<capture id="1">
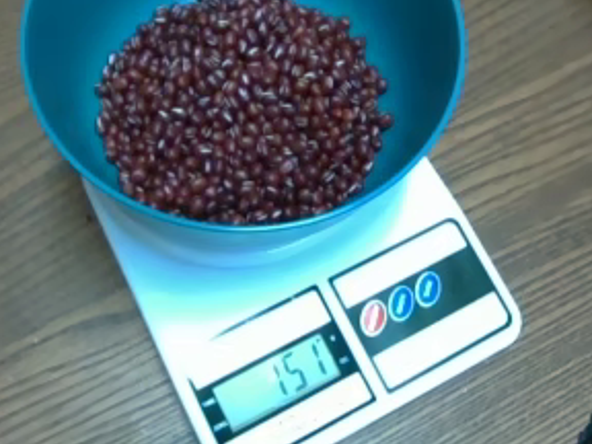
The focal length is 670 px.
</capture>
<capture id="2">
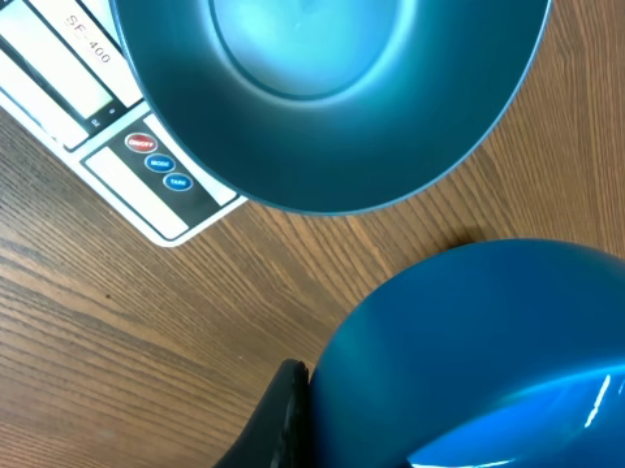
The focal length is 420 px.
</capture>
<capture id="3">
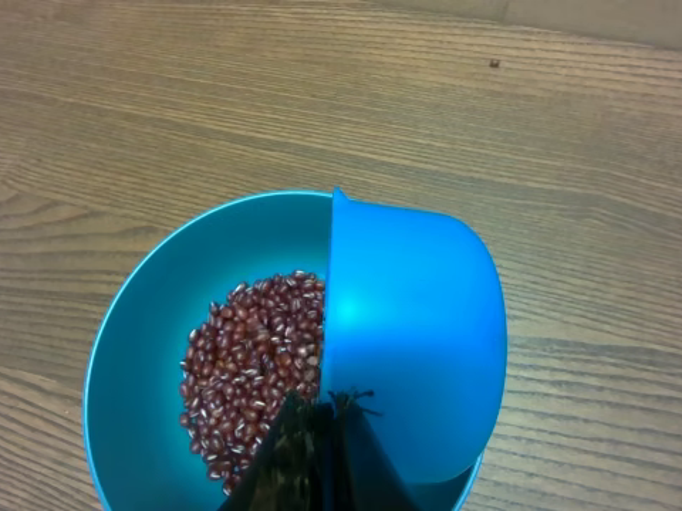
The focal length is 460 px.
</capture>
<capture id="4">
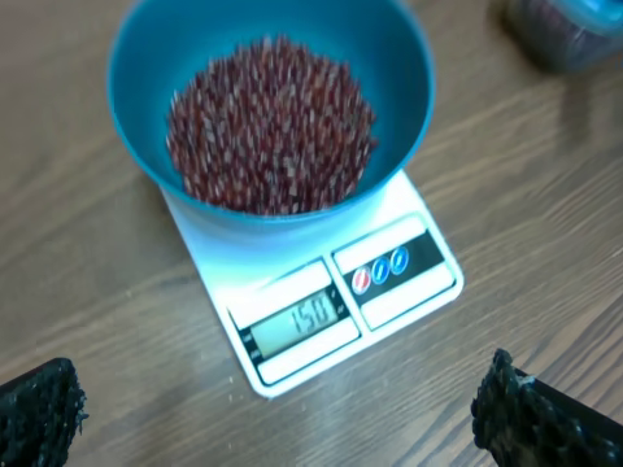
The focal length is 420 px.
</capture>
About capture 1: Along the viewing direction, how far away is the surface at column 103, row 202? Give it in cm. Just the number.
29.6

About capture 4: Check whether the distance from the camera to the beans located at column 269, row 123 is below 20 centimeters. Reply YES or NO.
NO

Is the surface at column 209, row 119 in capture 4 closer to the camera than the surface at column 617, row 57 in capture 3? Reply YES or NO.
YES

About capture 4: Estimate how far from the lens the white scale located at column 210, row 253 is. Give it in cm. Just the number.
26.4

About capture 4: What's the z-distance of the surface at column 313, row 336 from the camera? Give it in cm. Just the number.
26.1

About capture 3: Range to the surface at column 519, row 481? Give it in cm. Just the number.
25.9

